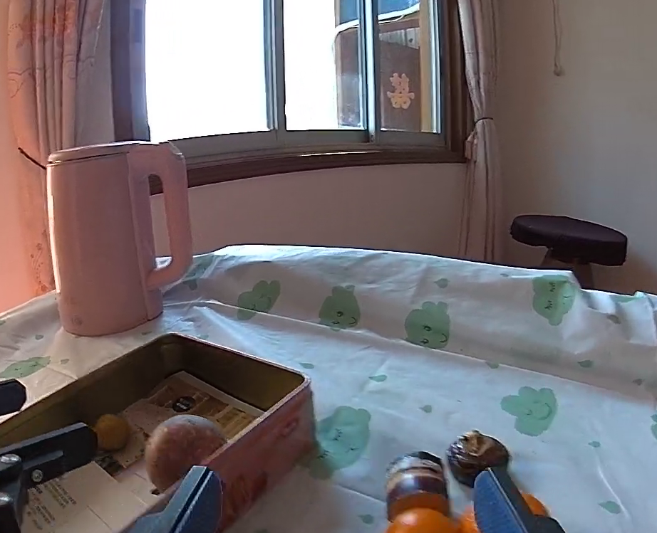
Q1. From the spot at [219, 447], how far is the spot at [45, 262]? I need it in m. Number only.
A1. 0.974

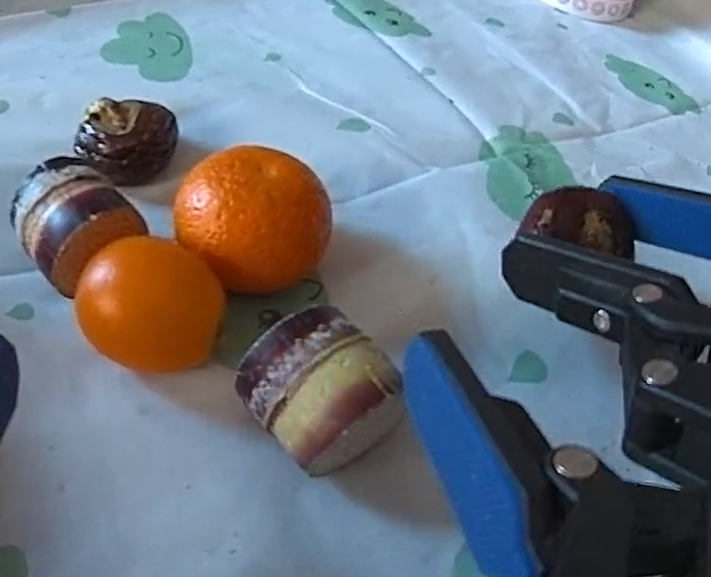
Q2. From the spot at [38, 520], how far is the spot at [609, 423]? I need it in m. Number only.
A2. 0.157

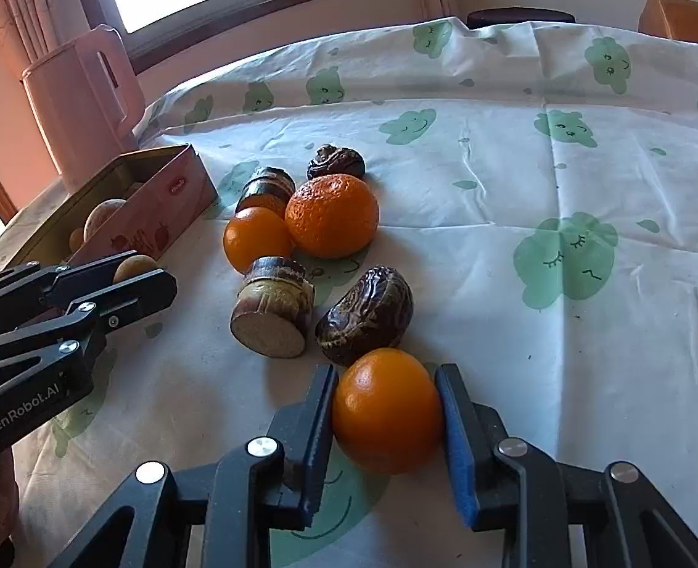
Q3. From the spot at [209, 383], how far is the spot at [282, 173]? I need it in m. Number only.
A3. 0.129

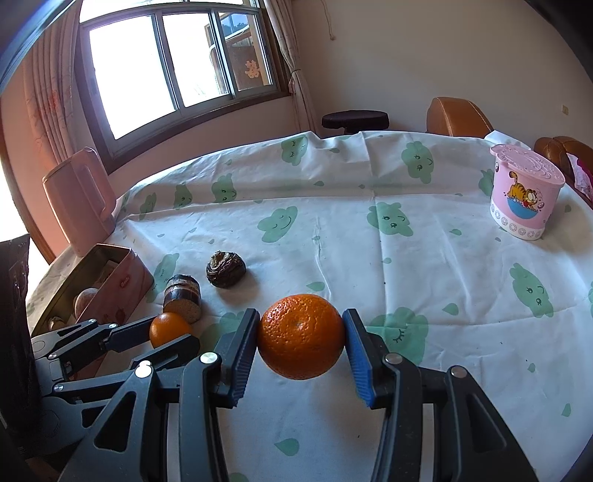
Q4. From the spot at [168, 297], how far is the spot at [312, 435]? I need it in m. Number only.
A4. 0.146

